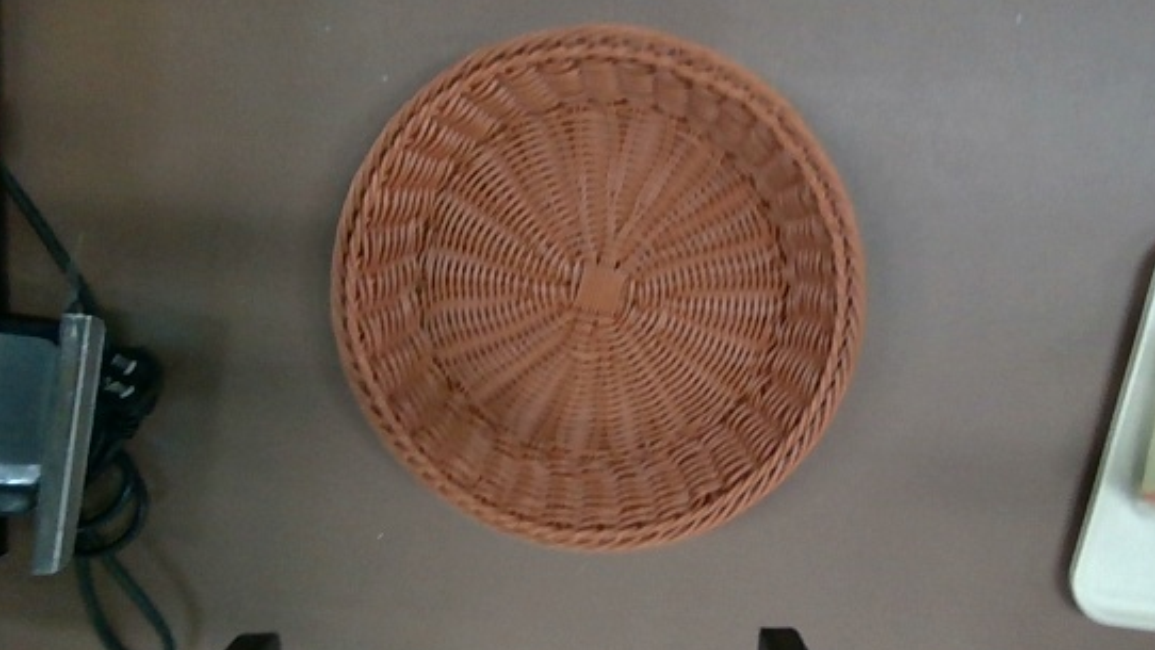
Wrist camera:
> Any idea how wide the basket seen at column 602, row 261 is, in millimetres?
approximately 290 millimeters
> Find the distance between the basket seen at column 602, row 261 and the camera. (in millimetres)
approximately 491 millimeters
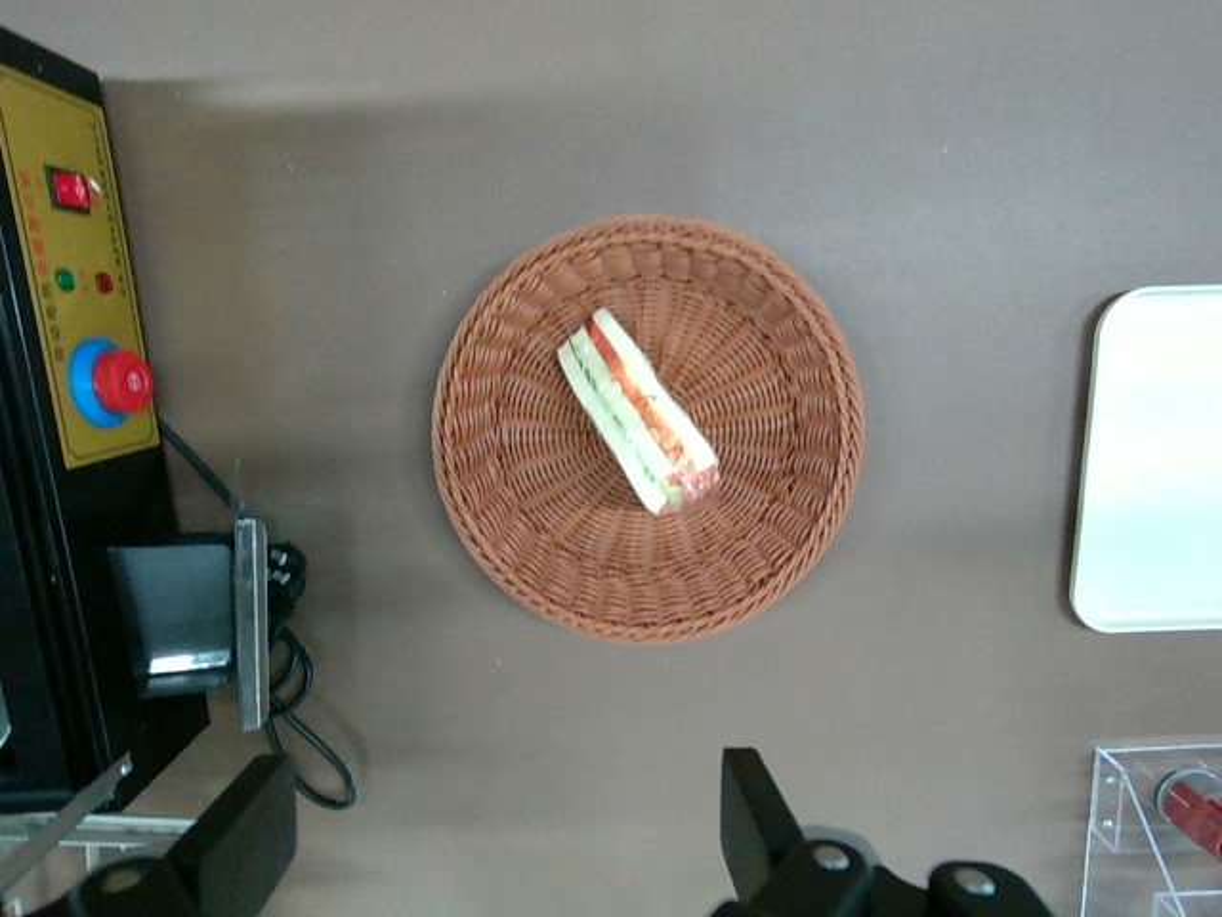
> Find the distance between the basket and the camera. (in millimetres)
approximately 533 millimeters
